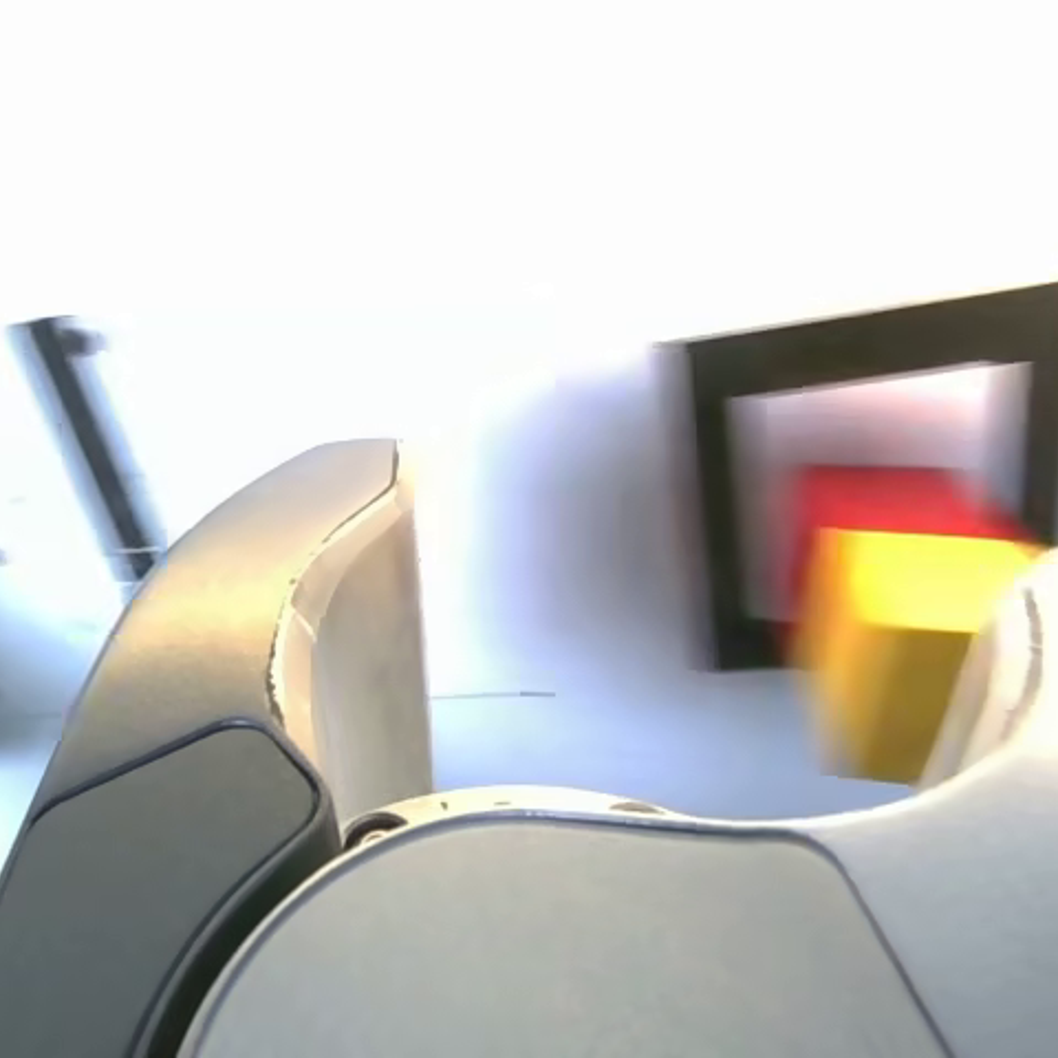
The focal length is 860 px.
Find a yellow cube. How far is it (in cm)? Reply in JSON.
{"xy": [895, 607], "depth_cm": 16.8}
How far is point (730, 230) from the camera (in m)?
0.211
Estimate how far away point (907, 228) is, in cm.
20.2
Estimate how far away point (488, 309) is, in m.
0.232
